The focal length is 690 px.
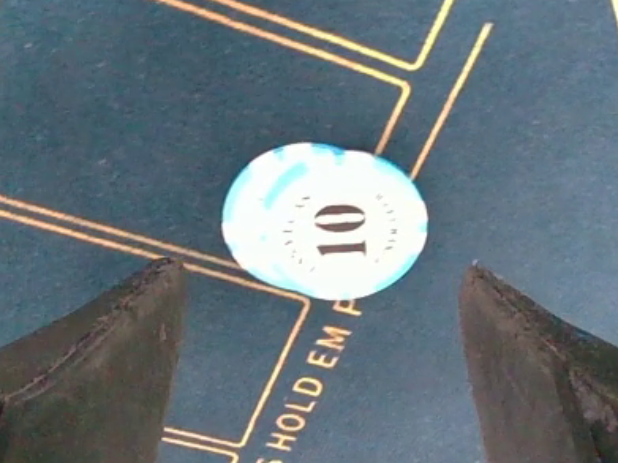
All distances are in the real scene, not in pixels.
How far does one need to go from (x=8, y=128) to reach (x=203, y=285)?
0.195ft

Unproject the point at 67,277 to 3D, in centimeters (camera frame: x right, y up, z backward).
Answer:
(-6.1, -1.1, -17.6)

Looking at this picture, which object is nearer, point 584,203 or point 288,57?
point 288,57

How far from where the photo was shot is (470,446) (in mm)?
212

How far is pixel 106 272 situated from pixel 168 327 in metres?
0.04

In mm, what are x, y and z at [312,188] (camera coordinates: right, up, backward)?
(1, 10, -159)

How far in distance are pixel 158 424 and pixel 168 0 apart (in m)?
0.08

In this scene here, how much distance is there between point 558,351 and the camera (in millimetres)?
93

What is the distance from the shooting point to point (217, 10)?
0.14m

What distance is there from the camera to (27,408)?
0.08 metres

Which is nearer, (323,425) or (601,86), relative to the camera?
(601,86)

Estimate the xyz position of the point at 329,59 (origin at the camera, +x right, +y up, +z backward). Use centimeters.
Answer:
(0.4, 3.7, -14.6)

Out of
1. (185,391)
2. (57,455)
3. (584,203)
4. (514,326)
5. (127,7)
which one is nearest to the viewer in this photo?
(57,455)

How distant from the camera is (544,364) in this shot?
9.1cm

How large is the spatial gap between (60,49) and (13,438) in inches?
3.76

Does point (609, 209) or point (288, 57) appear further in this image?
point (609, 209)

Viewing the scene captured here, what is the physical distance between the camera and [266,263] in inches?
6.64

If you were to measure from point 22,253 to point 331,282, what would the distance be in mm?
77

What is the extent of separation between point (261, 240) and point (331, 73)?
44mm

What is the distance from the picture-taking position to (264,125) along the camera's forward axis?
0.15 metres

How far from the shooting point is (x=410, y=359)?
19.2 centimetres

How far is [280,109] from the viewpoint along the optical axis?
152mm

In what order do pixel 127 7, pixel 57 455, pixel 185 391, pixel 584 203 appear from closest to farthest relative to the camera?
pixel 57 455, pixel 127 7, pixel 584 203, pixel 185 391
